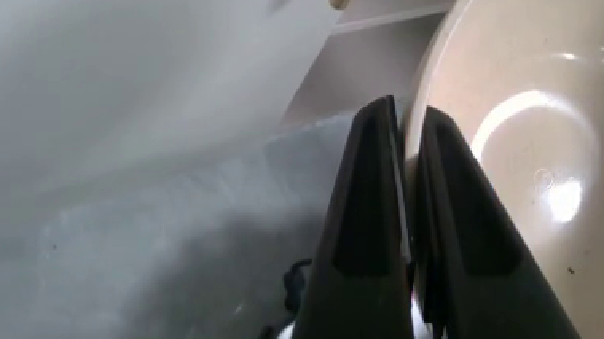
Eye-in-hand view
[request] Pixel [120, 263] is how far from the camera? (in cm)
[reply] 74.1 cm.
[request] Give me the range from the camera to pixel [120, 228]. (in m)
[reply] 0.750 m.
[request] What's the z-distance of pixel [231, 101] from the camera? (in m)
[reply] Pixel [231, 101] sits about 0.483 m away.
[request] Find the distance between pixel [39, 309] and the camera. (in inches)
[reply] It's roughly 27.8 in from the lens.
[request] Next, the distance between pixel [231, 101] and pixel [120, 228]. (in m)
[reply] Around 0.353 m.
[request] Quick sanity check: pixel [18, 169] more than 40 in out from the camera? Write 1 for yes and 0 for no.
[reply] 0
